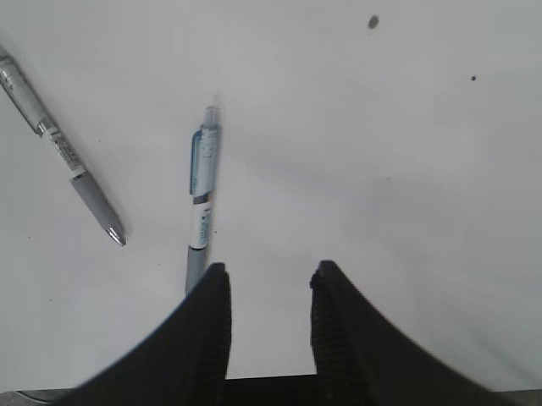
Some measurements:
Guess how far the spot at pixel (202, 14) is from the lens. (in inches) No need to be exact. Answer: around 9 in
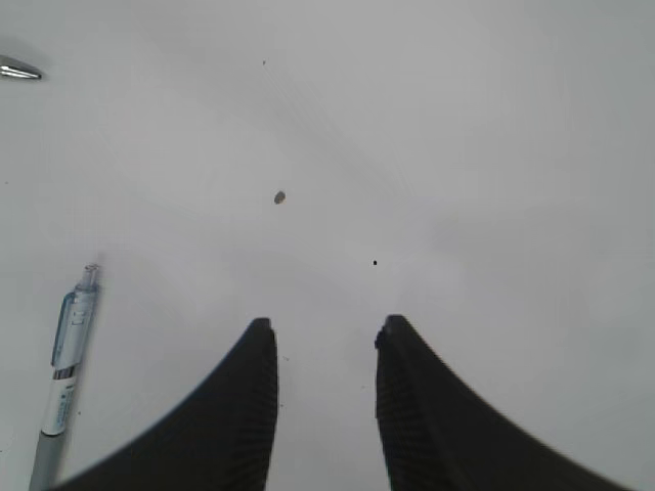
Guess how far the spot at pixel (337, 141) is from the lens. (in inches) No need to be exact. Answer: around 11 in
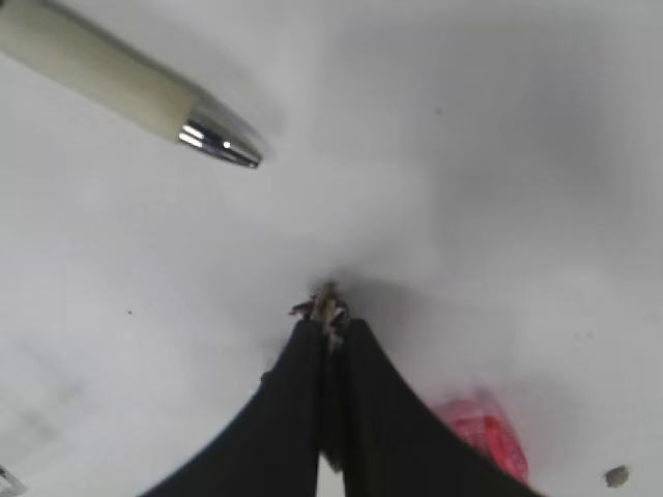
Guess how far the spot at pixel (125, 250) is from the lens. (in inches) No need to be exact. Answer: around 5 in
